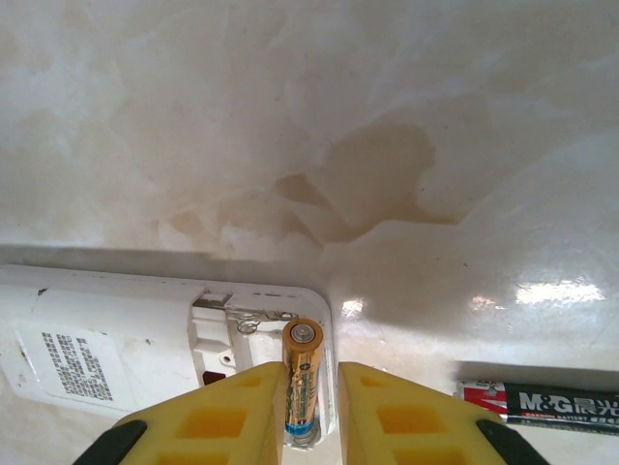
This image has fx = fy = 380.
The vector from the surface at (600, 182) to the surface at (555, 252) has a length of 17 millimeters.
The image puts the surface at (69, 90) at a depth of 107 millimeters.
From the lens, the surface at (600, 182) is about 79 millimeters away.
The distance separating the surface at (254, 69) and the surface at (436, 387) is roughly 98 millimeters.
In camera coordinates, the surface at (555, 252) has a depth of 86 millimeters.
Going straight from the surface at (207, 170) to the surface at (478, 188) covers 69 millimeters.
